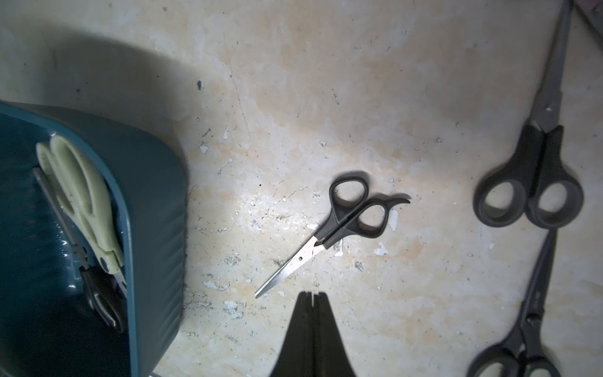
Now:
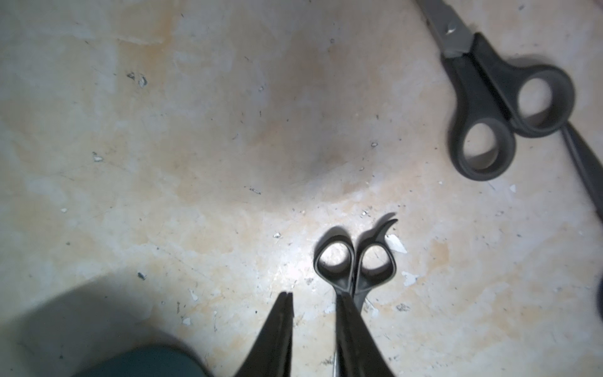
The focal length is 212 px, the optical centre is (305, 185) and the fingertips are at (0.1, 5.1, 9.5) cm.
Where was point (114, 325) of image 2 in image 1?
[144, 103]
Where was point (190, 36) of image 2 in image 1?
out of view
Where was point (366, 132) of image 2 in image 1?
[440, 127]
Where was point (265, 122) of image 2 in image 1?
[386, 57]
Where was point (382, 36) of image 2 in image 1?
[506, 73]
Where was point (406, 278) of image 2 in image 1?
[379, 248]
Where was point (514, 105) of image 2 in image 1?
[540, 191]
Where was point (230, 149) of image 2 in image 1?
[346, 53]
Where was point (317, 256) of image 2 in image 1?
[337, 182]
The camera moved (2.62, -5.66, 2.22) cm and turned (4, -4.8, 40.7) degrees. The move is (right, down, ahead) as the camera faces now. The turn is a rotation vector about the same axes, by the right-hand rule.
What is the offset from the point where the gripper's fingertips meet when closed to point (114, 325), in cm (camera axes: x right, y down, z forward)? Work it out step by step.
Match in image 1: (144, 103)
Lens distortion: small, but non-square pixels can throw off triangulation
Estimated depth ≈ 16.7 cm
Right of the camera ≈ -15.2 cm
Down from the camera ≈ 10.3 cm
Offset = (right, down, depth) − fingertips = (-15.2, 10.3, 16.7) − (0.1, 5.1, 9.5) = (-15.3, 5.2, 7.2) cm
Would closing now pinch that exact spot? no
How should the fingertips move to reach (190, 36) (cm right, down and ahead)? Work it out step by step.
Match in image 1: out of view, so can't triangulate
Estimated depth ≈ 11.3 cm
Right of the camera ≈ -6.2 cm
Down from the camera ≈ -7.4 cm
Offset = (right, down, depth) − fingertips = (-6.2, -7.4, 11.3) − (0.1, 5.1, 9.5) = (-6.3, -12.5, 1.8) cm
Would closing now pinch that exact spot? no
